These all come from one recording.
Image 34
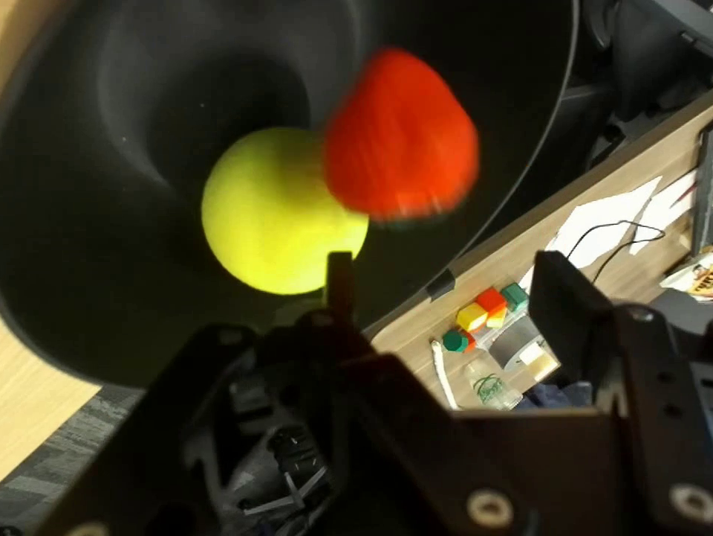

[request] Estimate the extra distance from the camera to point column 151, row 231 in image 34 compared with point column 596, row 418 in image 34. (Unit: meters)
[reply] 0.115
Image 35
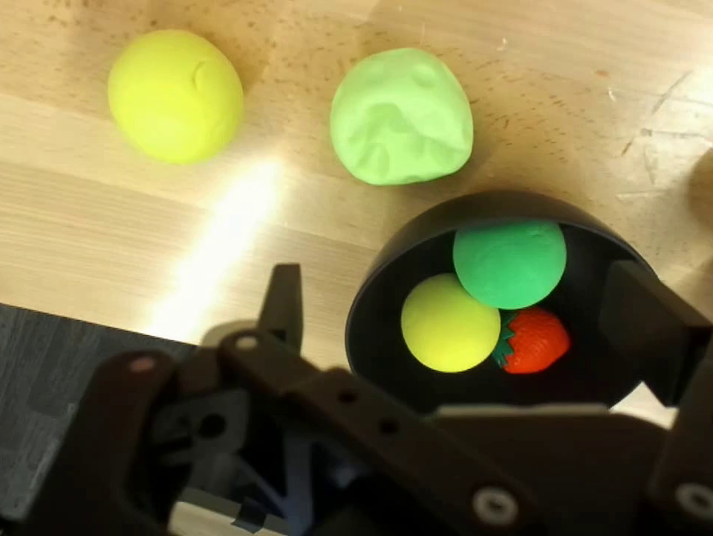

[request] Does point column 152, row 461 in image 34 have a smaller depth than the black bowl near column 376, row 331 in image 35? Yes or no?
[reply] Yes
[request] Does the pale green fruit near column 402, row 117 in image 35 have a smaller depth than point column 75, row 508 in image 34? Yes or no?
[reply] No
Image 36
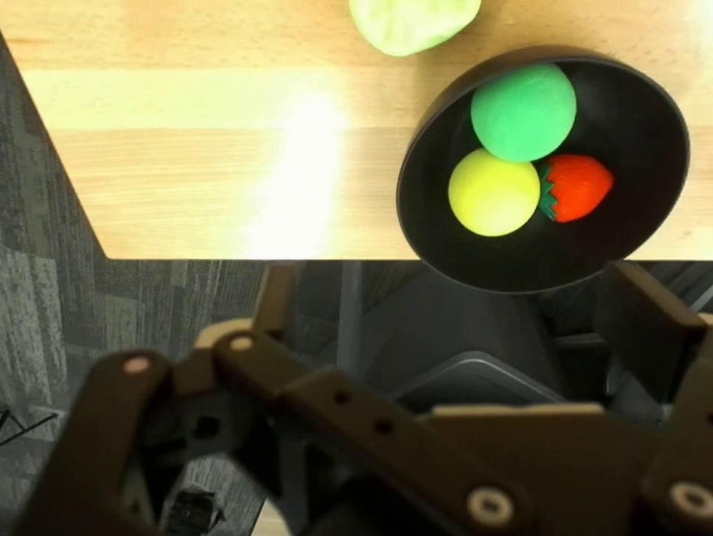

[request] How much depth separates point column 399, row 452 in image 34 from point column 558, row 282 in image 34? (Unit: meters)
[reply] 0.064
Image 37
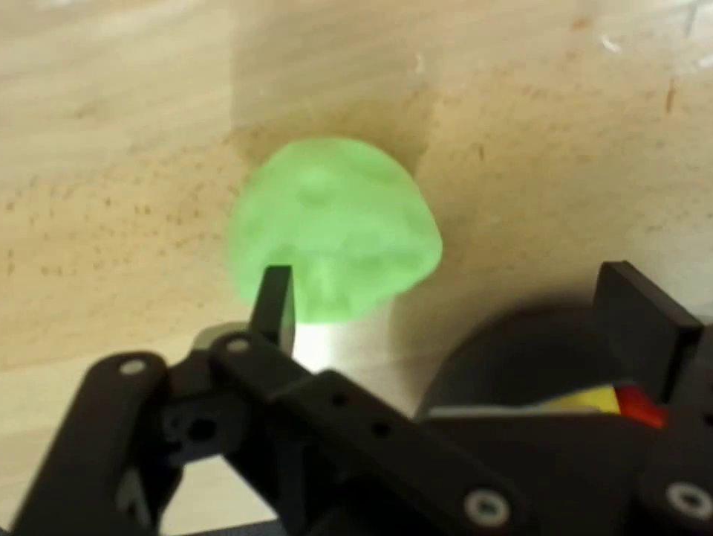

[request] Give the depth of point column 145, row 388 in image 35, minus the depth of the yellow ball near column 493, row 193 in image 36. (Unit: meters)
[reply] -0.239
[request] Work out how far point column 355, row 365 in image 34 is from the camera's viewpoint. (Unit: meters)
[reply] 0.095
